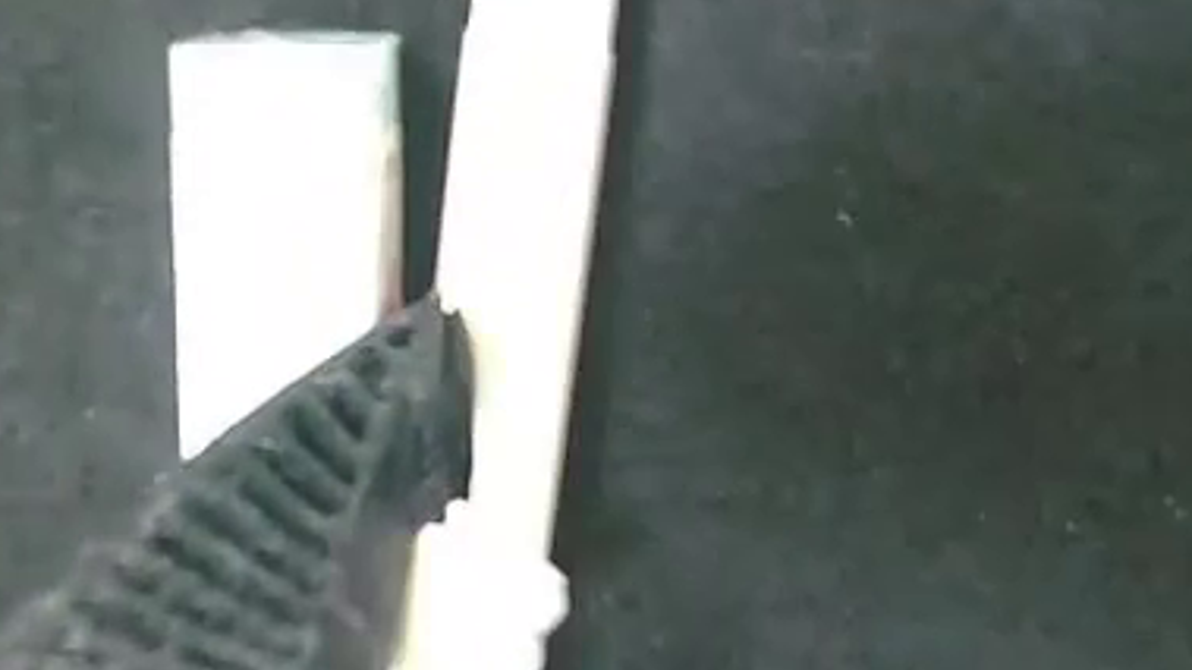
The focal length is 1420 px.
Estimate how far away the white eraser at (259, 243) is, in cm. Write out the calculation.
Physical size ≈ 1.9 cm
Edge pixels: (174, 246), (400, 240)
Size in the image = √((400 − 174)² + (246 − 240)²) = 226 px
Distance from the camera = focal length × physical size / size in the image = 1420 × 1.9 / 226 = 11.9 cm
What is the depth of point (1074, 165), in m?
0.124
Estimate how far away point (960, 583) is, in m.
0.132
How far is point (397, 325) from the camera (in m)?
0.123
